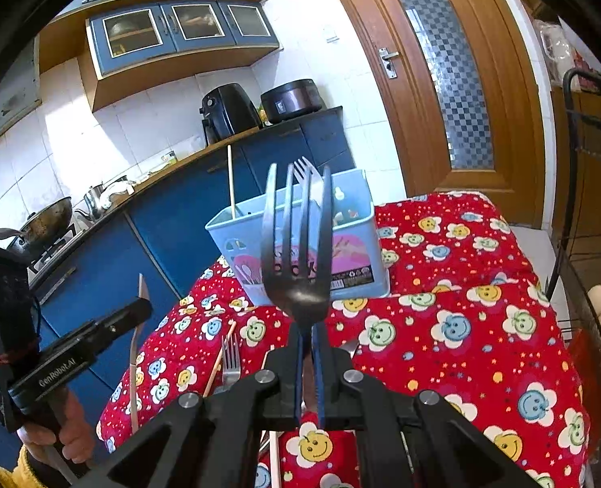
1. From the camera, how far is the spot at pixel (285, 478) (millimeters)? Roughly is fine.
126 millimetres
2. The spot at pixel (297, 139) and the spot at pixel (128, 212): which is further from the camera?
the spot at pixel (297, 139)
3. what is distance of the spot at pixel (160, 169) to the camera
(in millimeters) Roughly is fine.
942 millimetres
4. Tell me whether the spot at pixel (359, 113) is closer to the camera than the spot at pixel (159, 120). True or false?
false
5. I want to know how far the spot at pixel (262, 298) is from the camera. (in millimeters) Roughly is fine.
320 millimetres
